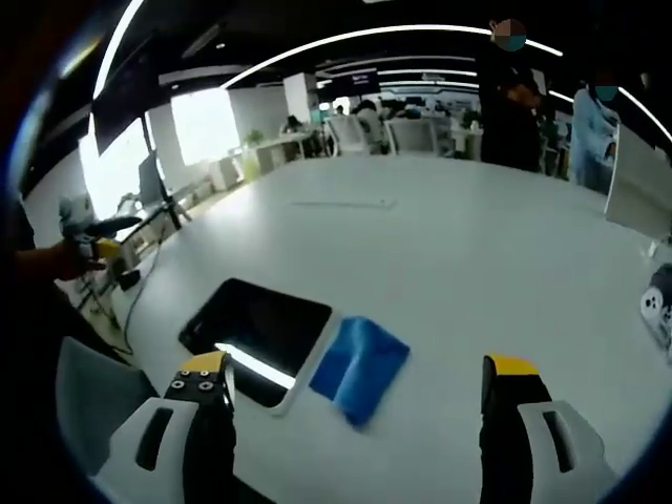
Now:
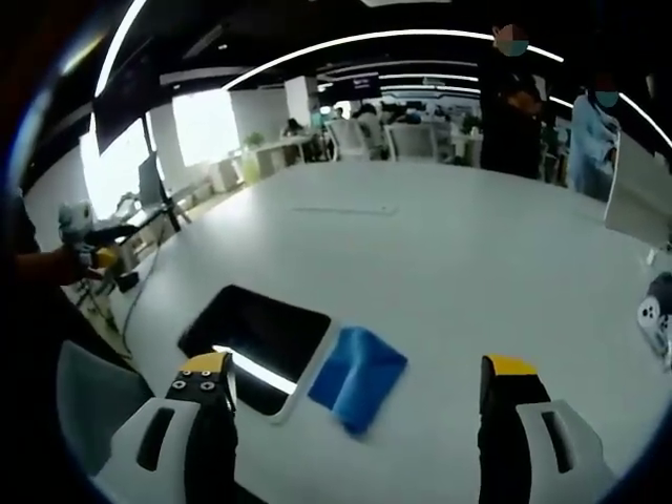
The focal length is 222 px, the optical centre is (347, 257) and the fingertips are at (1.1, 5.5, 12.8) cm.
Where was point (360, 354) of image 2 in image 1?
[362, 344]
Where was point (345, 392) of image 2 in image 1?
[347, 382]
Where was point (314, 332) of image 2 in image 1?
[315, 323]
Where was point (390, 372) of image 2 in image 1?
[392, 361]
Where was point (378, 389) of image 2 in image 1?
[380, 378]
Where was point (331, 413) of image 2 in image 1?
[332, 403]
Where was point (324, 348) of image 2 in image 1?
[325, 338]
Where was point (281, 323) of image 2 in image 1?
[282, 316]
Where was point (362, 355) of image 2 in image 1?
[364, 344]
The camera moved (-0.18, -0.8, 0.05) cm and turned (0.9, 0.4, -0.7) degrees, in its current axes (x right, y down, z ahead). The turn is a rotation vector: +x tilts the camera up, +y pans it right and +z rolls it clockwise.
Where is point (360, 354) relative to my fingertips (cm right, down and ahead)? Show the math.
Same point in image 1: (362, 344)
Lens distortion: small
Without the rotation = (362, 344) rotated by (-0.9, -0.4, 0.7) degrees = (359, 348)
Disparity in y = 348 - 354 = -6 px, too small to triangulate
Depth ≈ 22.2 cm
Right of the camera ≈ 1.4 cm
Down from the camera ≈ 10.4 cm
From the fingertips = (right, down, depth) - fingertips = (1.4, 10.4, 22.2) - (1.1, 5.5, 12.8) = (0.3, 4.9, 9.4) cm
Would the fingertips close on that exact spot? no
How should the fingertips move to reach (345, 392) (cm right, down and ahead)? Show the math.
Same point in image 1: (347, 382)
Lens distortion: too large to triangulate
Depth ≈ 18.7 cm
Right of the camera ≈ -0.2 cm
Down from the camera ≈ 13.1 cm
From the fingertips = (right, down, depth) - fingertips = (-0.2, 13.1, 18.7) - (1.1, 5.5, 12.8) = (-1.3, 7.6, 5.9) cm
Would the fingertips close on that exact spot? no
